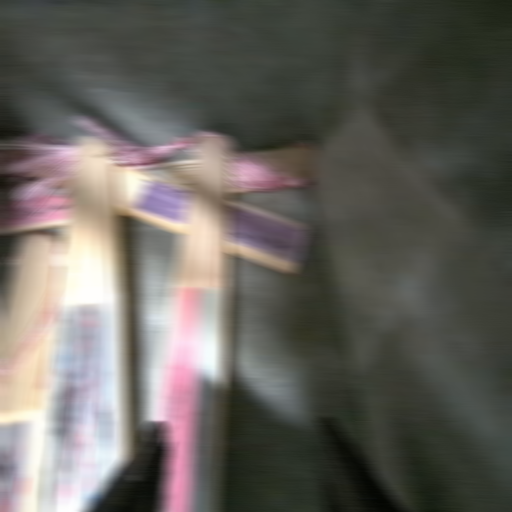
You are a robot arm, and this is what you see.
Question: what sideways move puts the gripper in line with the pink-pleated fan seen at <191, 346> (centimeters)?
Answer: left by 2.4

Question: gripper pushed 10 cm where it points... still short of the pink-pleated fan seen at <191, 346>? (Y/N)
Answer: N.

